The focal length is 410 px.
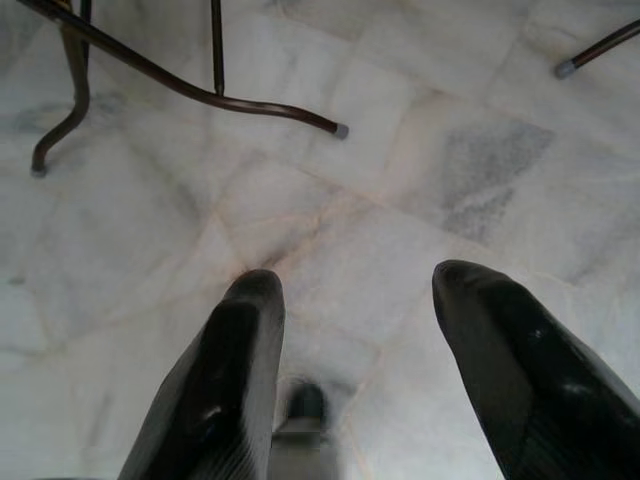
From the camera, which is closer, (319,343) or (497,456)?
(497,456)

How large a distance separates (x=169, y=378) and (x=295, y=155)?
743 mm

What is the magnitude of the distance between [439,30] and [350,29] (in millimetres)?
189

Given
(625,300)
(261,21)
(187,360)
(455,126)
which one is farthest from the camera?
(261,21)

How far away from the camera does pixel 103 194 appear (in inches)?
33.23

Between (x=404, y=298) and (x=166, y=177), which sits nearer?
(x=404, y=298)

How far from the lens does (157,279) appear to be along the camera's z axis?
759mm

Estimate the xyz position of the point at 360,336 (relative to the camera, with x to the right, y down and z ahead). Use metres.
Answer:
(0.066, 0.165, 0.681)

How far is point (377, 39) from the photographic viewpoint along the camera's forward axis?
0.857 metres

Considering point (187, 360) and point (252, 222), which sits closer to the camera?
point (187, 360)

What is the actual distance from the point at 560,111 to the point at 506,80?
0.389 feet

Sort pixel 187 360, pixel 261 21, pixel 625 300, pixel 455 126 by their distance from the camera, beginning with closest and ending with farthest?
1. pixel 187 360
2. pixel 625 300
3. pixel 455 126
4. pixel 261 21

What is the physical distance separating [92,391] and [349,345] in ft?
1.521

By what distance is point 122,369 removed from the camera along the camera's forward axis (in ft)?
2.358

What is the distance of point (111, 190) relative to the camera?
84.3 cm

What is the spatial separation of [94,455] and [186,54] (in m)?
0.807

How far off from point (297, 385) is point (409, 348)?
195 millimetres

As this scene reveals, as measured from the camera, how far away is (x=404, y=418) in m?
0.641

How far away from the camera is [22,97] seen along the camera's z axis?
0.918 m

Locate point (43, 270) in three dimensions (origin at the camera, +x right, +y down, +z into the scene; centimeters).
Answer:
(-56.2, 6.5, 81.7)

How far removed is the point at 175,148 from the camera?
2.755 feet

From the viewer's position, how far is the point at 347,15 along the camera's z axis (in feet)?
2.873

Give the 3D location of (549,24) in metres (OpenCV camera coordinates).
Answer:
(0.477, -0.447, 0.841)
